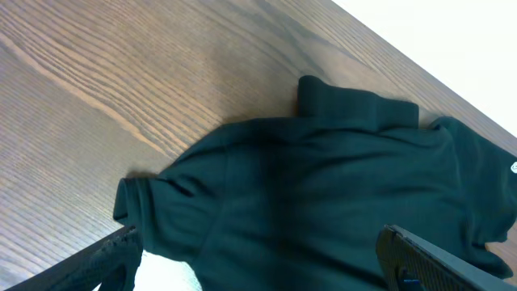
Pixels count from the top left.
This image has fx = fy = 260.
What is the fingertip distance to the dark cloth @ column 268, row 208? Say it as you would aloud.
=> Ten inches
